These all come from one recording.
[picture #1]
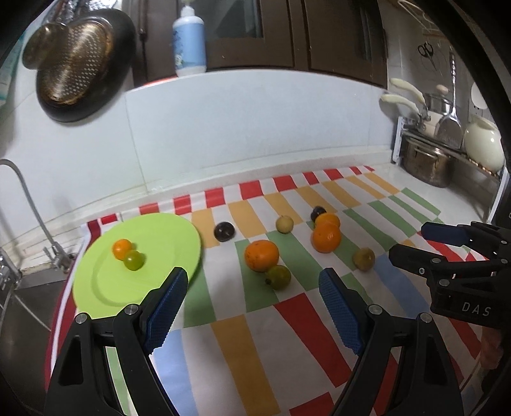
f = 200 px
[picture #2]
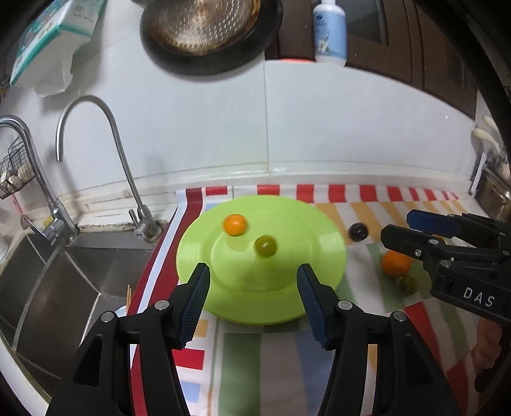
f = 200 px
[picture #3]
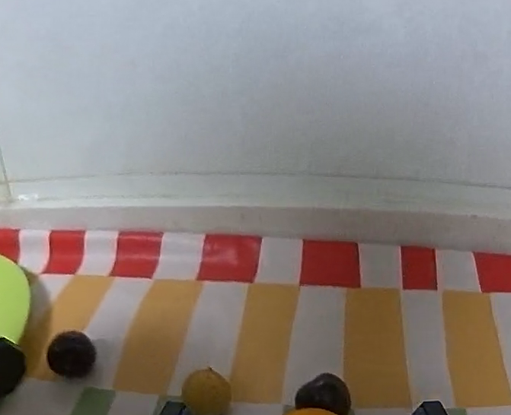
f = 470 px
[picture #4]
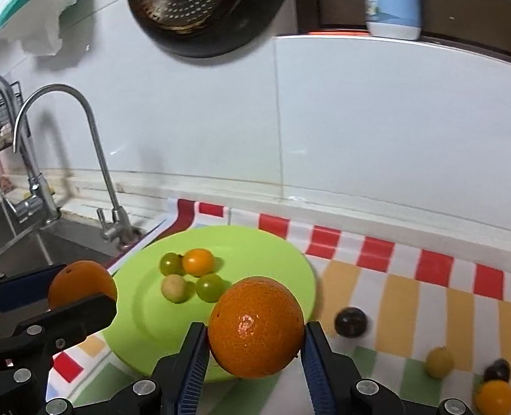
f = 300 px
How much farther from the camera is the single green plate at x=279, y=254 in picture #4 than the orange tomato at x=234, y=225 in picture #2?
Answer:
0.056 meters
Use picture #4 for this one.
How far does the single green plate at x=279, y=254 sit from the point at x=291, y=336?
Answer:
0.226 meters
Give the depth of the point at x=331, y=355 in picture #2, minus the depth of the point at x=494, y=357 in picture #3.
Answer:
-0.108 meters
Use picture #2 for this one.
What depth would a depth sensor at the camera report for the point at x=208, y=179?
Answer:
0.349 meters
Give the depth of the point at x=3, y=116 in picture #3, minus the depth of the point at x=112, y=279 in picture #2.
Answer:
0.096 meters
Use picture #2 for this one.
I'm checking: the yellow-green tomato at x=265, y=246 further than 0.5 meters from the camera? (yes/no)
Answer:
no
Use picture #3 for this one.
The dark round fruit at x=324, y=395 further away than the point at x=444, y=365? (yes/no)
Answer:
no
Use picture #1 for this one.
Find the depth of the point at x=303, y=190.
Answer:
0.388 meters
